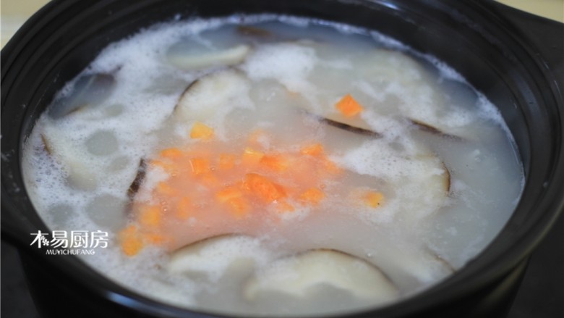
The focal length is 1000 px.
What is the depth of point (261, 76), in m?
0.434
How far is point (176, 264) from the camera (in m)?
0.346
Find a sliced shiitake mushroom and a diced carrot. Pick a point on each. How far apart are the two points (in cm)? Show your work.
Sliced shiitake mushroom: at (322, 275), depth ~ 33.9 cm
Diced carrot: at (263, 187), depth ~ 37.1 cm
Difference in the image plane ~ 3.5 cm
Depth difference = 37.1 - 33.9 = 3.2 cm
Total distance = sqrt(difference in the image plane**2 + depth difference**2) = sqrt(3.5**2 + 3.2**2) = 4.7 cm
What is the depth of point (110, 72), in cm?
43.0
